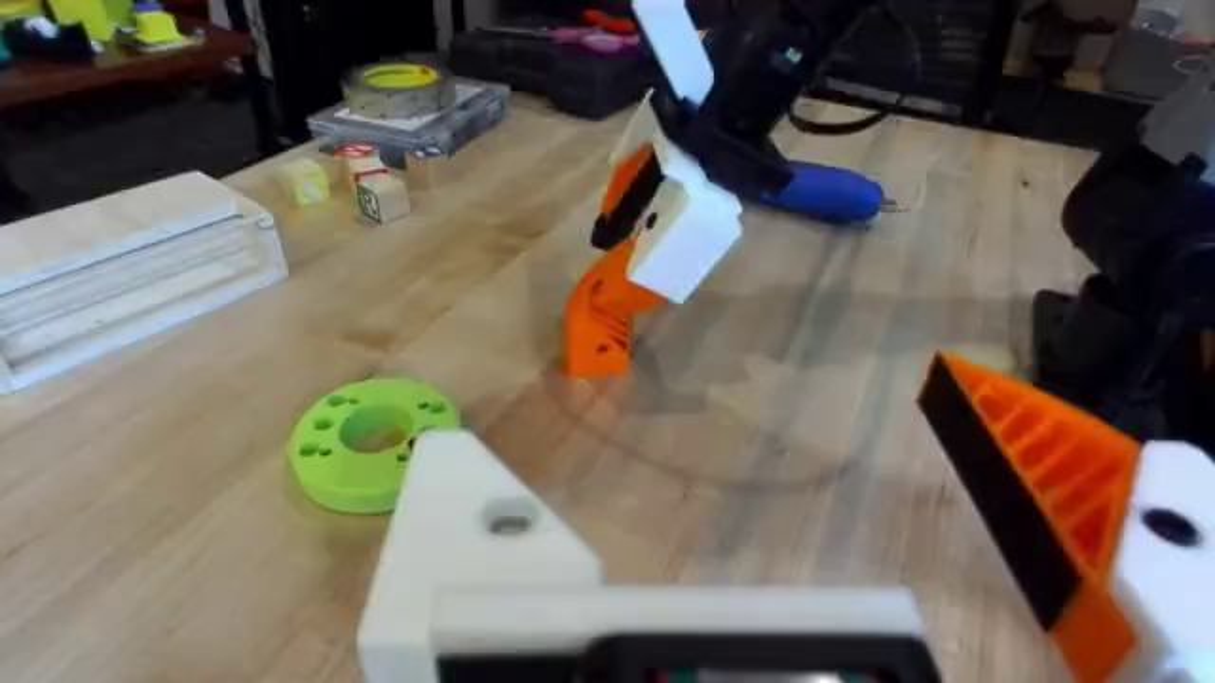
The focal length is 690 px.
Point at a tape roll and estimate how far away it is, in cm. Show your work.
Location: (393, 88)
Edge pixels: (344, 91), (452, 91)
Apparent size = 452 − 344 = 108 px
Real size ≈ 10.7 cm
Depth = focal length × real size ÷ apparent size = 690 × 10.7 ÷ 108 = 68.4 cm
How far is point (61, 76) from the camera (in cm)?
119.4
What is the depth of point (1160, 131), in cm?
35.2
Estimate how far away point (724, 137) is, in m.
0.321
